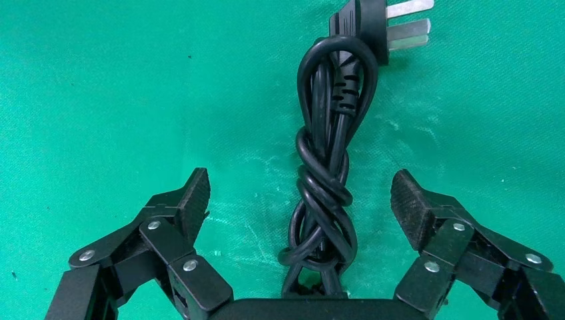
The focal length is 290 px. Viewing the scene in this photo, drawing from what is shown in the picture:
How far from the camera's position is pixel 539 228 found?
6.27 inches

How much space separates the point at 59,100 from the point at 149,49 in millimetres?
80

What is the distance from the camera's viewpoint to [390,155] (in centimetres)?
16.8

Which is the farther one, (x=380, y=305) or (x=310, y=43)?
(x=310, y=43)

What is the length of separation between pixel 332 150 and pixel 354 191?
0.044 metres

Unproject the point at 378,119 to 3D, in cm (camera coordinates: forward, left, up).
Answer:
(16.6, -5.4, 2.6)

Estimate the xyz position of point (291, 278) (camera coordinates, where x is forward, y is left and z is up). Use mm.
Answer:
(171, -5, -68)

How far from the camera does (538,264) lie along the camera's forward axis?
90 mm

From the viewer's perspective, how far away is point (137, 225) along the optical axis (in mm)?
108

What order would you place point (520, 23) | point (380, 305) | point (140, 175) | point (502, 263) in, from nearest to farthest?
point (380, 305) → point (502, 263) → point (520, 23) → point (140, 175)

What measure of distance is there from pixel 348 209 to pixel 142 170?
141 mm

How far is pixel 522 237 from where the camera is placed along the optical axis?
0.530ft

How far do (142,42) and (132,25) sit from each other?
0.012 metres

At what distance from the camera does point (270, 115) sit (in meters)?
0.177

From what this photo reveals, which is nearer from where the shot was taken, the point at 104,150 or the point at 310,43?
the point at 310,43

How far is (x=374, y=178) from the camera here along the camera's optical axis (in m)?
0.172

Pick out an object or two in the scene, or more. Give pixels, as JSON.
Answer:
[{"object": "data cable", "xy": [324, 161]}]

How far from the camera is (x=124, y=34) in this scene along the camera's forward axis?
18.6 cm
